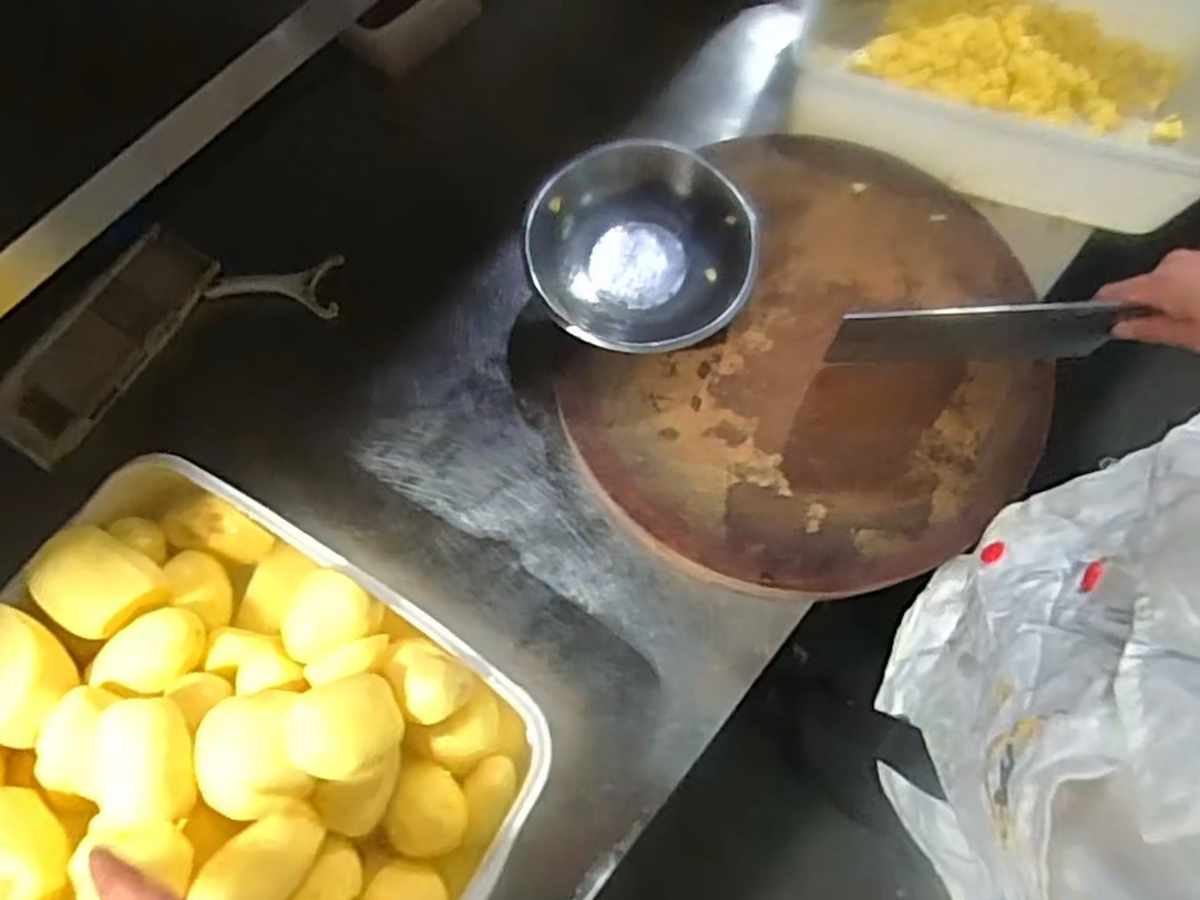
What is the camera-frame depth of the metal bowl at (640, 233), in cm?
71.0
